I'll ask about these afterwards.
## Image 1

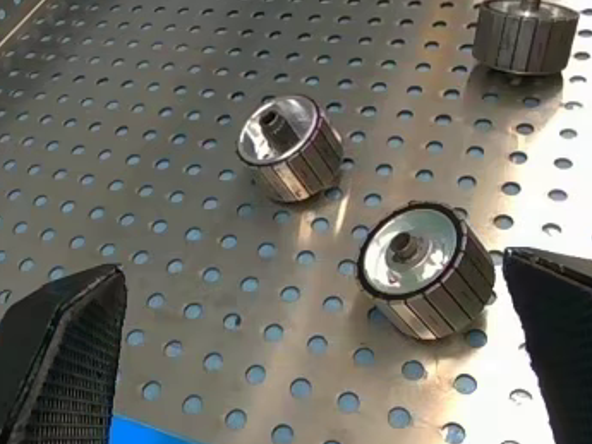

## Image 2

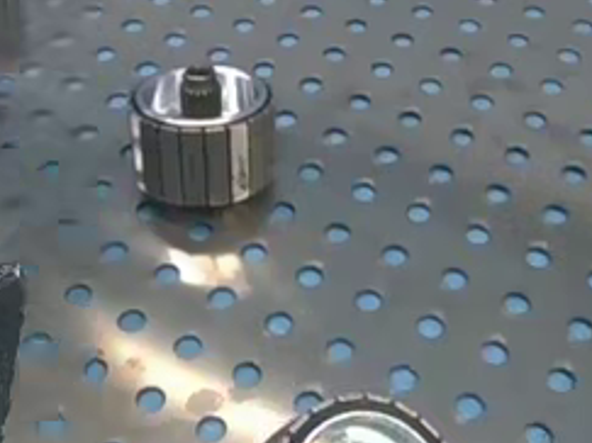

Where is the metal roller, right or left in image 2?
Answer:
left
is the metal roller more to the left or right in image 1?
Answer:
right
